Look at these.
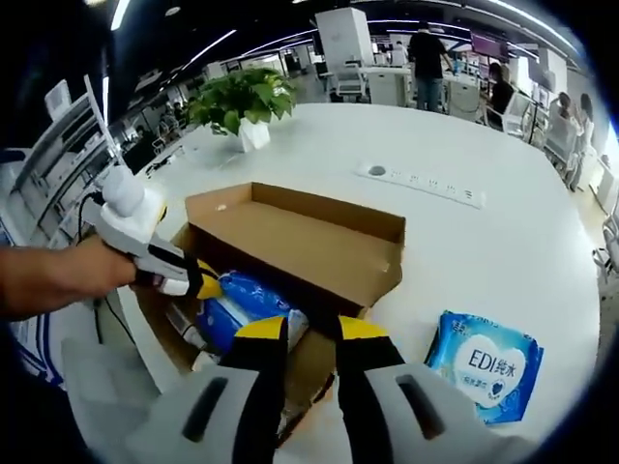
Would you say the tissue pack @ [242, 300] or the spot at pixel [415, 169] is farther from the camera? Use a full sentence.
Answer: Checking the tissue pack @ [242, 300] against the spot at pixel [415, 169], the farther from the camera turns out to be the spot at pixel [415, 169].
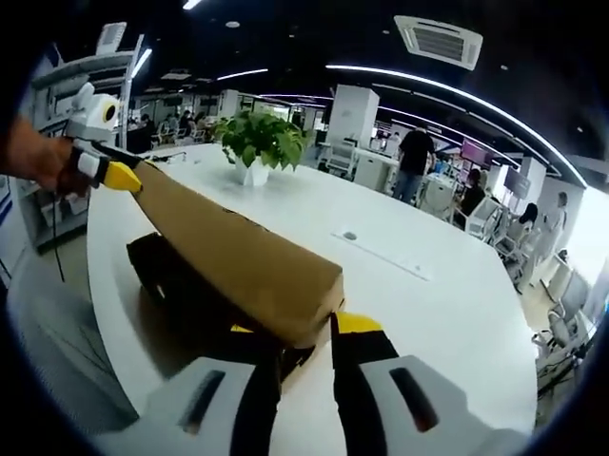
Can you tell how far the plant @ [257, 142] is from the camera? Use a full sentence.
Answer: Relative to the camera, the plant @ [257, 142] sits at a depth of 64.2 cm.
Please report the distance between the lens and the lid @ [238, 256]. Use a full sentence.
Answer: The lid @ [238, 256] lies at roughly 9.5 cm from the camera.
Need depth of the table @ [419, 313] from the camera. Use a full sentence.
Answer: The table @ [419, 313] sits 32.3 cm from the camera.
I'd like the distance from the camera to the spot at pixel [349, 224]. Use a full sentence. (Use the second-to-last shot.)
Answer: The spot at pixel [349, 224] is at a depth of 30.8 cm.
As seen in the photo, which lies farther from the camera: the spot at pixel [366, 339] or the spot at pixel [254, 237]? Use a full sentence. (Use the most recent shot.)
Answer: Of the two, the spot at pixel [366, 339] and the spot at pixel [254, 237], the farther is the spot at pixel [254, 237].
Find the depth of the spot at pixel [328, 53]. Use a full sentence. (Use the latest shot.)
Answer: The spot at pixel [328, 53] is at a depth of 295.6 cm.
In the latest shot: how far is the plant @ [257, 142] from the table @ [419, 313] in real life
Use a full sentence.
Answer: The real-world distance between the table @ [419, 313] and the plant @ [257, 142] is approximately 68.4 cm.
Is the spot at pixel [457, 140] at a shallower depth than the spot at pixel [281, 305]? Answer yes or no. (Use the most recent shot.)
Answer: No.
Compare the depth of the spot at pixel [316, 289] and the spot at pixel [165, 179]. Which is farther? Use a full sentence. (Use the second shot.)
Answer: Out of the spot at pixel [316, 289] and the spot at pixel [165, 179], the one further from the camera is the spot at pixel [165, 179].
